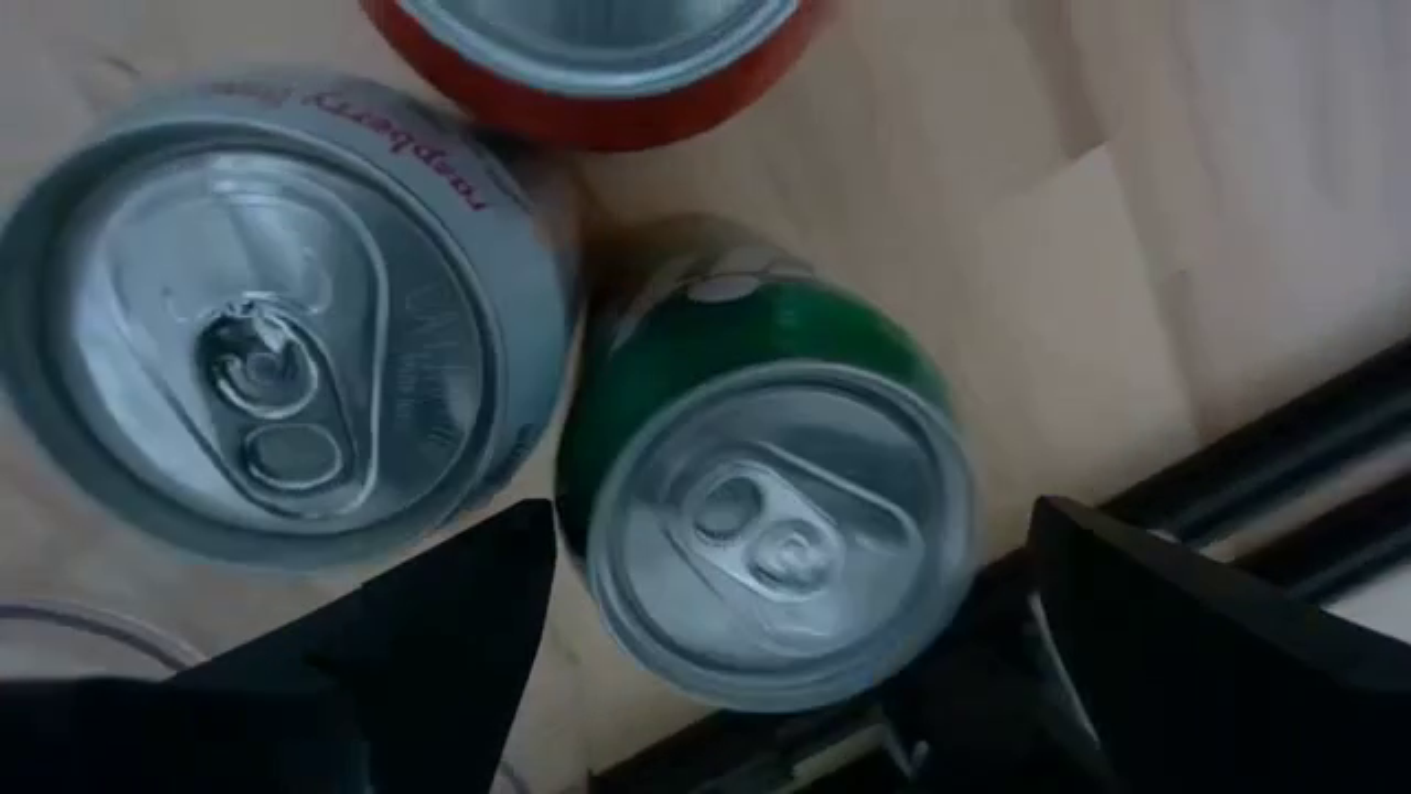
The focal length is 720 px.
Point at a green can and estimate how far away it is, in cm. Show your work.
Position in the image: (766, 488)
Edge pixels: (719, 705), (822, 283)
Span in the image = √((822 - 719)² + (705 - 283)²) = 434 px
True span ≈ 7.1 cm
Distance from the camera = focal length × true span / span in the image = 720 × 7.1 / 434 = 11.8 cm
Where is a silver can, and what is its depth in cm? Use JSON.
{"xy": [292, 305], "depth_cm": 8.1}
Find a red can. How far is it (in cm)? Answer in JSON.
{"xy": [609, 76], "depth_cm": 7.4}
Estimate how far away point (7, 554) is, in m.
0.212
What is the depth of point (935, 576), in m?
0.117
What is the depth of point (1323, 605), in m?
0.259
